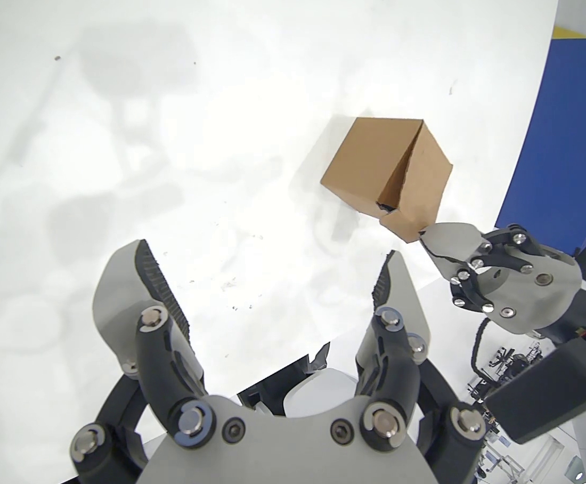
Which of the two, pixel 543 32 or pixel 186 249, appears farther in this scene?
pixel 543 32

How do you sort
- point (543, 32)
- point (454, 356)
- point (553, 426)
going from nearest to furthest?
point (553, 426) < point (543, 32) < point (454, 356)

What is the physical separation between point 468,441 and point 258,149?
236 mm

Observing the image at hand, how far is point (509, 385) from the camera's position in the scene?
145 millimetres

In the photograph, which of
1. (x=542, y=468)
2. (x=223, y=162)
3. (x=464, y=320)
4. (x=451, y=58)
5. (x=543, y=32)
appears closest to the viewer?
(x=223, y=162)

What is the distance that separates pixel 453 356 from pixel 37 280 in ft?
15.801

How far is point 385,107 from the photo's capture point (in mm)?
294

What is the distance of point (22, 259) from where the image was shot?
0.567 feet

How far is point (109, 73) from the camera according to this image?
0.162m

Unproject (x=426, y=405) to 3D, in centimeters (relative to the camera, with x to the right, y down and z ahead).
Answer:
(4.2, 5.1, 7.6)

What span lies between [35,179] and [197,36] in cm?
15.1

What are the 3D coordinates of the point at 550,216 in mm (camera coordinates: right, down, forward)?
(854, -88, 813)

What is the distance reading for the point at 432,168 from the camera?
0.791 ft

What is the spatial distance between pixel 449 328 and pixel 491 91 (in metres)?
3.588

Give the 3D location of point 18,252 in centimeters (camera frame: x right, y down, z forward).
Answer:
(-20.1, 0.7, 17.0)

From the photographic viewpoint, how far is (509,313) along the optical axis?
0.669 feet

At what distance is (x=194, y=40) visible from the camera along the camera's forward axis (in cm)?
18.0

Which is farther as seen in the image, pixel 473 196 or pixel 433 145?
pixel 473 196

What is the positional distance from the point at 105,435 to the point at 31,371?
242mm

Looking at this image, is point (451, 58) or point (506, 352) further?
point (506, 352)

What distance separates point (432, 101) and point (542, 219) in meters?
0.842

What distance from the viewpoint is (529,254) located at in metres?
0.189

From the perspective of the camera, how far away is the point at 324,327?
1.342 feet
